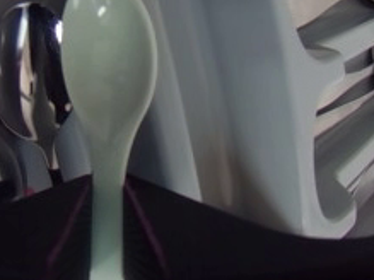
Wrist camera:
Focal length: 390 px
Report the depth value at the pale green spoon seen at [105, 74]. Answer: 0.087 metres
For the point at [94, 60] and the point at [234, 194], whose distance to the camera is larger? Answer: the point at [234, 194]
quick q: the point at [106, 30] under 0.037 metres from the cam? (Y/N) Answer: N
What distance separates the point at [17, 108] from the camera? Answer: 0.098 metres
